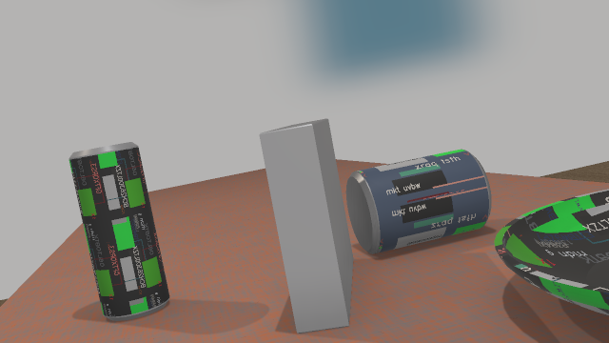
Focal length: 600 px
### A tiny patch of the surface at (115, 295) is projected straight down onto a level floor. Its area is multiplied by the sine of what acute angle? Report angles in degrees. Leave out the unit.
0

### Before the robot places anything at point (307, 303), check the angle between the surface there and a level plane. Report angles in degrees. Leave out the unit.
90

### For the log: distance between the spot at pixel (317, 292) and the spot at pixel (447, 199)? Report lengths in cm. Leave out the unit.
18.8

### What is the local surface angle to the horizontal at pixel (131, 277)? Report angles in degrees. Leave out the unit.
90

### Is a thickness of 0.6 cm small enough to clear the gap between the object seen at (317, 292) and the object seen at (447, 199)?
yes

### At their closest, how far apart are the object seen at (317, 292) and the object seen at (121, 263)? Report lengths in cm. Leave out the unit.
11.7

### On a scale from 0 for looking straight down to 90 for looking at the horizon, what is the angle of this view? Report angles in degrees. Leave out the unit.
85

